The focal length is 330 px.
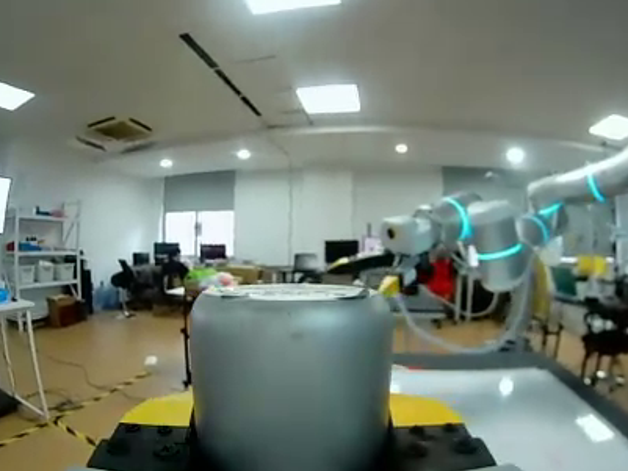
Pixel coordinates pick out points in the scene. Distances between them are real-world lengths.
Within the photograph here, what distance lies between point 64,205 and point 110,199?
89.8 centimetres

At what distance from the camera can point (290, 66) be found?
2.68 m

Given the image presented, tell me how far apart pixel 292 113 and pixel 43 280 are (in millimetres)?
3848

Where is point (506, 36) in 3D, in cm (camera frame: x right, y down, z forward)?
(150.2, -155.5, 191.0)

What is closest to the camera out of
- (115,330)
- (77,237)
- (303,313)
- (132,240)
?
(303,313)

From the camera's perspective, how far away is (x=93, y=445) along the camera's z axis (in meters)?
1.19

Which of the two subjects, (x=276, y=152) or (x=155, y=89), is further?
(x=276, y=152)

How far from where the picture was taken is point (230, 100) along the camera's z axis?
10.837 ft

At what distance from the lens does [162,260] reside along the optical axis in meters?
5.21

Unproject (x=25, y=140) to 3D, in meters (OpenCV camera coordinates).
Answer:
(-3.974, -1.418, 3.179)

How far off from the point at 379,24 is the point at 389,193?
3128 mm

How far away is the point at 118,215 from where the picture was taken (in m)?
4.82

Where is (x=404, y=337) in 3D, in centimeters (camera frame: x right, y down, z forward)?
(97.6, 107.3, 332.8)

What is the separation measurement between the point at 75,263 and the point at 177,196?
2.15 metres

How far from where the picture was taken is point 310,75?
2856 millimetres

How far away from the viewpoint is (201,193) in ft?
17.64

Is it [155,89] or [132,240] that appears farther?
[132,240]

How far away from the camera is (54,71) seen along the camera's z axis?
2018 millimetres

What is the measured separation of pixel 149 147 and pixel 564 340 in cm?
587.1

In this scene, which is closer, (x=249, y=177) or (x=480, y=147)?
(x=480, y=147)

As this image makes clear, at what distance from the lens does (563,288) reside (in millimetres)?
1997

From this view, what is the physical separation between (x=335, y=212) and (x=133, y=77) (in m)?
3.42

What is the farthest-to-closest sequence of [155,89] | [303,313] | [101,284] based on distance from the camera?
1. [101,284]
2. [155,89]
3. [303,313]
